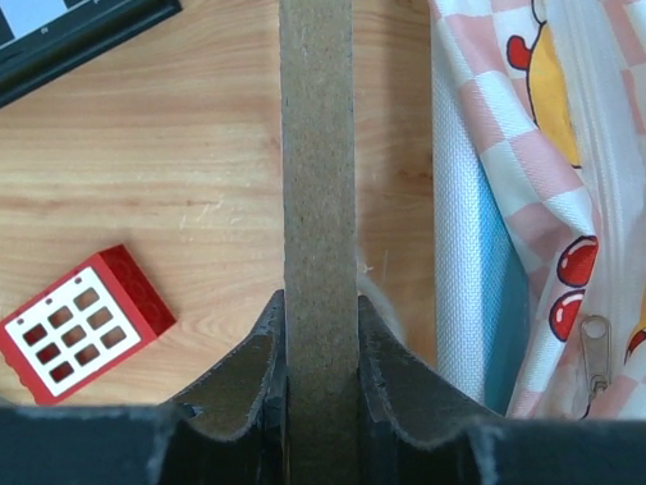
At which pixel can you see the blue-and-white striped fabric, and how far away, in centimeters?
(477, 246), 14.3 centimeters

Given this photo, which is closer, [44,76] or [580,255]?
[580,255]

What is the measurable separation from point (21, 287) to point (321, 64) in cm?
35.5

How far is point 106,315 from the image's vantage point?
338 millimetres

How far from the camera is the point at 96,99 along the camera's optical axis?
0.351 metres

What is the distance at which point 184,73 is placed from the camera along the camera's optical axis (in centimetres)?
34.1

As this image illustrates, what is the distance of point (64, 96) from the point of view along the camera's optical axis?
13.92 inches

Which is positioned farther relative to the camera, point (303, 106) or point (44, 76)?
point (44, 76)

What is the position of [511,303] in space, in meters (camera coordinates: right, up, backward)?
(0.050, -0.016, -0.146)

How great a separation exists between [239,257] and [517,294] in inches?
9.24

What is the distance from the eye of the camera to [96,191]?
1.185 feet

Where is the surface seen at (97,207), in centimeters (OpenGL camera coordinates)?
(-14.7, 2.3, -36.3)

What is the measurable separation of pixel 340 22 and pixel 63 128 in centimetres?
31.3

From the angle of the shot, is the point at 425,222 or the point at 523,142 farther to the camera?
the point at 425,222

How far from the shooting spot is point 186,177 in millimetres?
352

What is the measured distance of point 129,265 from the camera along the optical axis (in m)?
0.359

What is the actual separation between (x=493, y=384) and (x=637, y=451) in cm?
11.8

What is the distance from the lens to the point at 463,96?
0.139 meters
